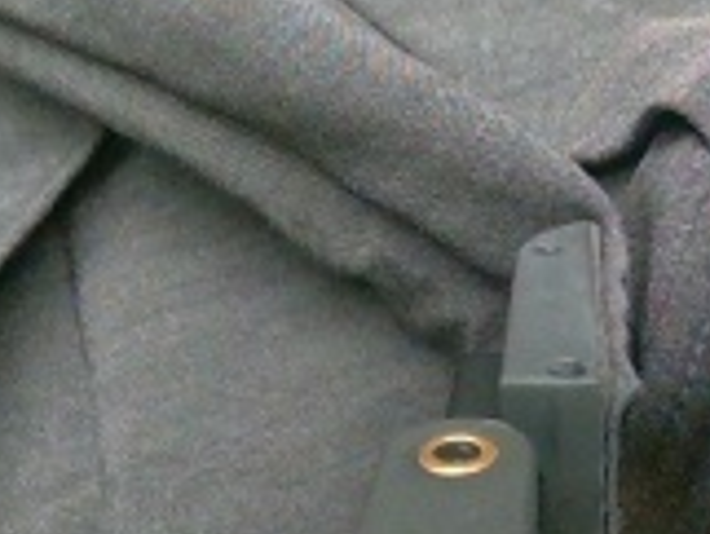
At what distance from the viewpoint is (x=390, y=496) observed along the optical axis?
0.07m

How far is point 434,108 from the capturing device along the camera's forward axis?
0.444 feet

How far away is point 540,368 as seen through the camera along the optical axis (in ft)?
0.26

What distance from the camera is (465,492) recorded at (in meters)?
0.07

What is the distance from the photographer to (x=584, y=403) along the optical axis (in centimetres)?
7.5

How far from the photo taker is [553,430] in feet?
0.25
